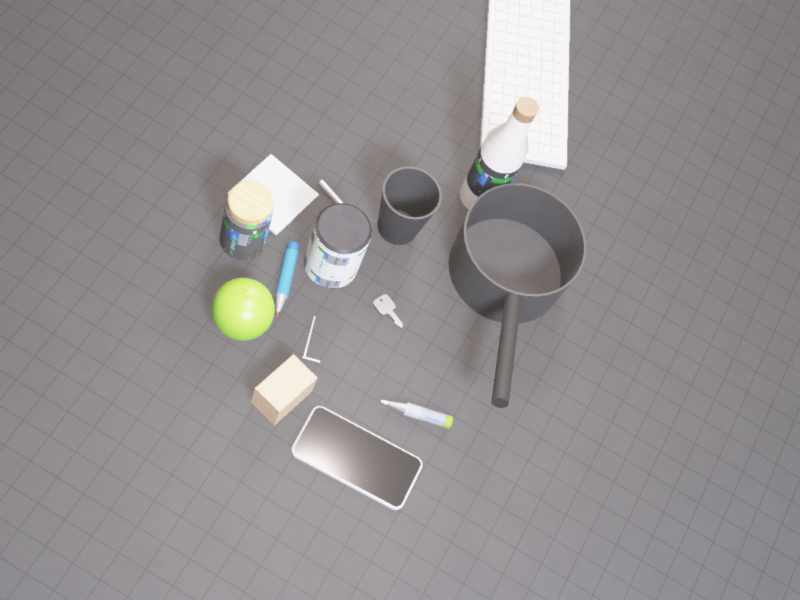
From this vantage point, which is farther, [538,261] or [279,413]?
[538,261]

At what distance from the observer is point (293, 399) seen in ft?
5.15

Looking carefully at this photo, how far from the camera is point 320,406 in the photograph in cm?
161.9

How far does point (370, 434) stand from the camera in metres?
1.62

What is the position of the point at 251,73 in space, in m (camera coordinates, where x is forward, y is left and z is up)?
(1.821, 0.214, 0.326)

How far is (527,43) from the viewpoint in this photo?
6.326 feet

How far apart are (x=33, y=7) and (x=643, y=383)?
100.6cm

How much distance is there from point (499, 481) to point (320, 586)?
27.2 centimetres

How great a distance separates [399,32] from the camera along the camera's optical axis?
6.259 feet

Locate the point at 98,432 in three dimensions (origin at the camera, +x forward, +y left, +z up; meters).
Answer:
(1.552, 0.370, -0.163)

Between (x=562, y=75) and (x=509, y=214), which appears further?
(x=562, y=75)

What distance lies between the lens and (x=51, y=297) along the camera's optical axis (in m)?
1.61

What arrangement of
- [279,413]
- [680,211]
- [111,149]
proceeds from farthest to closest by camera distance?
[680,211], [111,149], [279,413]

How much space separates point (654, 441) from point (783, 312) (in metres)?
0.30

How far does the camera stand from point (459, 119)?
186.3 centimetres

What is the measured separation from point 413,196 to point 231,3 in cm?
41.8

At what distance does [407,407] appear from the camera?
1633mm
